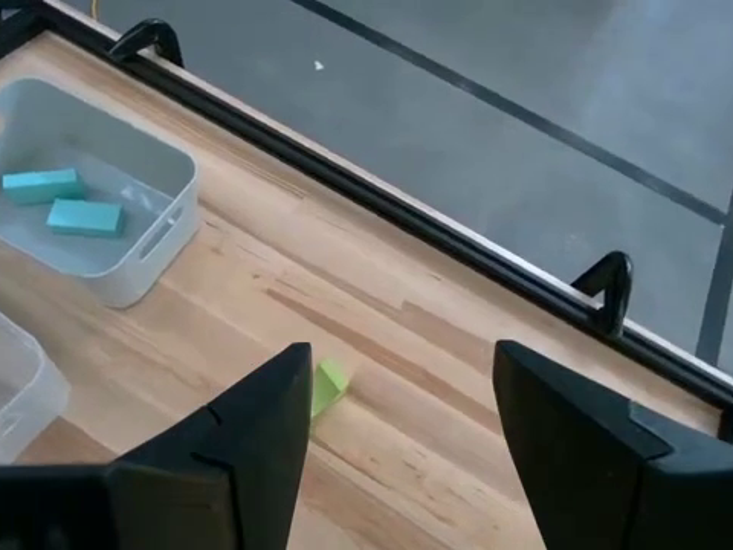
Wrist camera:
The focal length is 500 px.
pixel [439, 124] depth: 182.2 cm
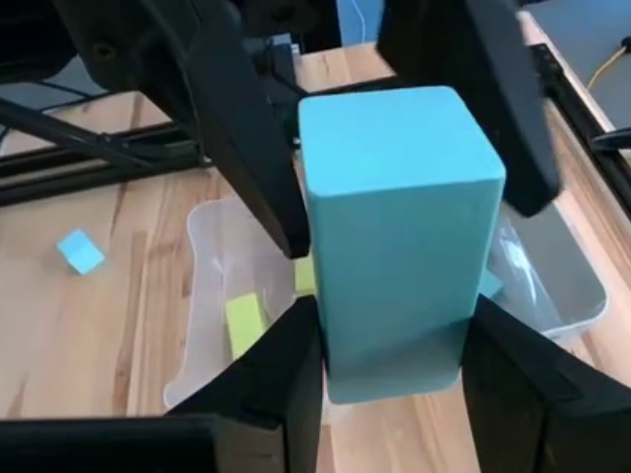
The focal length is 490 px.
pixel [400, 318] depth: 9.0 cm
